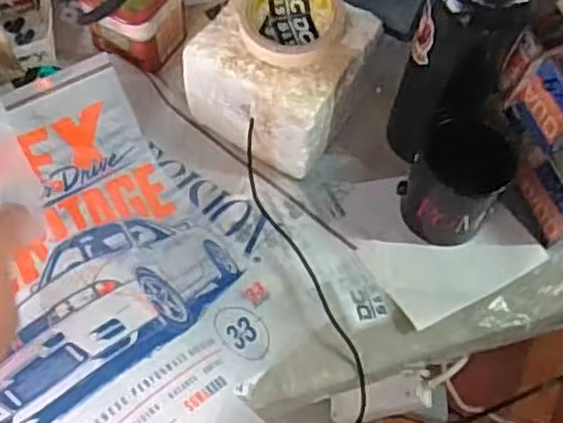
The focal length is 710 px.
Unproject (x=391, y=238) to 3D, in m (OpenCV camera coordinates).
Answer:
(0.104, 0.026, 0.684)

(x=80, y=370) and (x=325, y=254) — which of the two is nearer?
(x=80, y=370)

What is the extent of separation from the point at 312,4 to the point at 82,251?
312mm

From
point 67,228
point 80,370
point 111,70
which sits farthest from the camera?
point 111,70

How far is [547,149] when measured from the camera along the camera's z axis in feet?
2.118

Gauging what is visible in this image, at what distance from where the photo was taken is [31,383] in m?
0.482

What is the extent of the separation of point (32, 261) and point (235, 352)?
18.3cm

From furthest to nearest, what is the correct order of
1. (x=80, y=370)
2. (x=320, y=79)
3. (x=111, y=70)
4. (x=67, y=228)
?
(x=111, y=70)
(x=320, y=79)
(x=67, y=228)
(x=80, y=370)

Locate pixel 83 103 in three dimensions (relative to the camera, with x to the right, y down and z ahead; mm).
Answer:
(-191, -104, 670)

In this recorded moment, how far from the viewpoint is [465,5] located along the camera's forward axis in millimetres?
552

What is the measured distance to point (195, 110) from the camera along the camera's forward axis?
71.1 cm

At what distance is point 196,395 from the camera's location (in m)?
0.519

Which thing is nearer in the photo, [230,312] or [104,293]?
[104,293]

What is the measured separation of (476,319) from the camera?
646 millimetres

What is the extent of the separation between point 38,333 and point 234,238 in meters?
0.227

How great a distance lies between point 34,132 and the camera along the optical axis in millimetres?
634

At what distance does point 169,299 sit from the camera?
586mm

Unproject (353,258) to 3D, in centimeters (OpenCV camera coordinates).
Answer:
(6.7, 4.4, 67.3)

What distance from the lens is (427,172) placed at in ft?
2.074

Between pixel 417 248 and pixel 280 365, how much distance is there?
0.571ft

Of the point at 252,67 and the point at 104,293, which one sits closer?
the point at 104,293

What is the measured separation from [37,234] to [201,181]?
19.7 centimetres

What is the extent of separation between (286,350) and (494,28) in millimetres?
316
